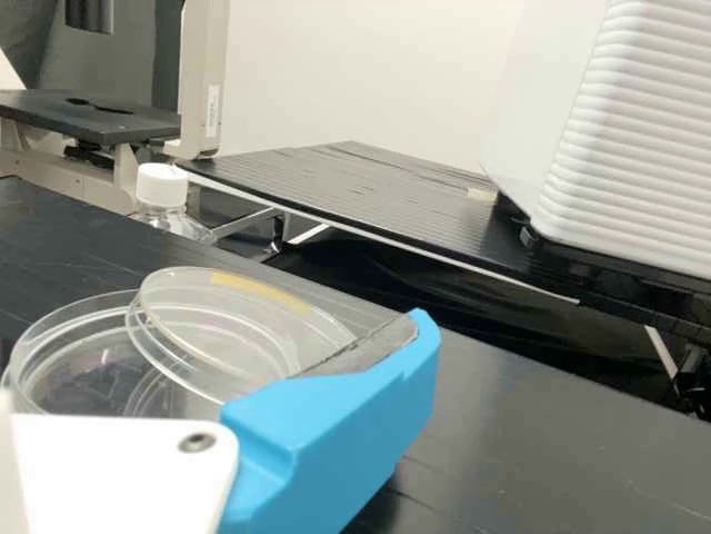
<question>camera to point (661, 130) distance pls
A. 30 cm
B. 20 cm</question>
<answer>A</answer>
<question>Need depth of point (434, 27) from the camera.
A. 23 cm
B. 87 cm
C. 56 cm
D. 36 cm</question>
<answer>B</answer>
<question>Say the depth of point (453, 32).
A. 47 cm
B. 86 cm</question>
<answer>B</answer>
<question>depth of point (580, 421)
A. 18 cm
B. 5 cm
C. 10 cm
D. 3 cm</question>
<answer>A</answer>
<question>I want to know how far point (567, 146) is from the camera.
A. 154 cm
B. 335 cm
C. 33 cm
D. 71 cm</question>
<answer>C</answer>
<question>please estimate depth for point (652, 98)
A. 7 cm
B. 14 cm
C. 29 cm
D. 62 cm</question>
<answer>C</answer>
